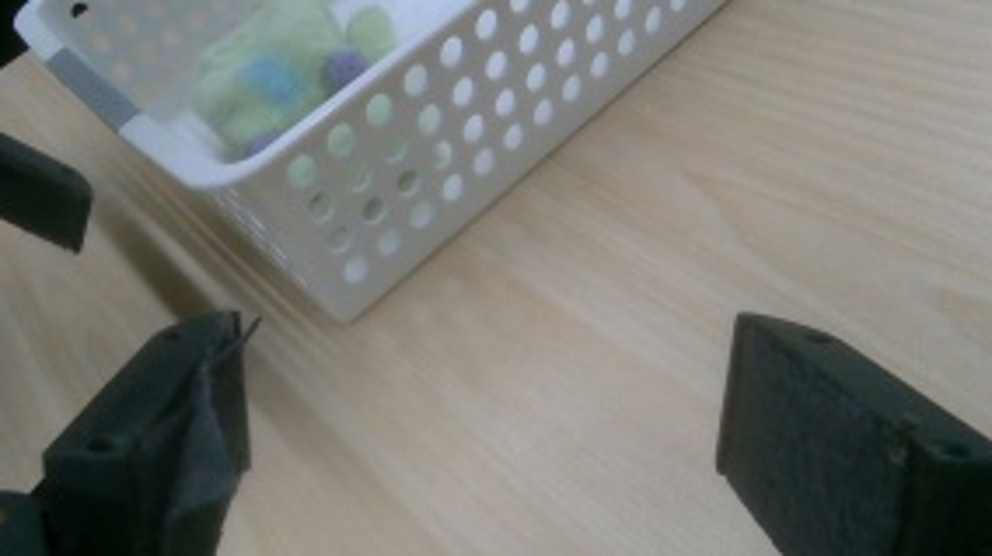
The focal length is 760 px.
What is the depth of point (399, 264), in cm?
26.7
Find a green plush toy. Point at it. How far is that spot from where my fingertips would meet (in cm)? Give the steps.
Where the fingertips would meet: at (473, 366), depth ≈ 11.2 cm
Green plush toy: at (288, 57), depth ≈ 28.6 cm
Ahead = object depth − fingertip depth = 28.6 − 11.2 = 17.4 cm
Right of the fingertips ≈ -5.6 cm
Down from the fingertips ≈ -10.4 cm
Distance = √(ahead² + right² + down²) = √(17.4² + (-5.6)² + (-10.4)²) = 21.0 cm
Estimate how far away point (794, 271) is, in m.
0.229
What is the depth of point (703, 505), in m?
0.196
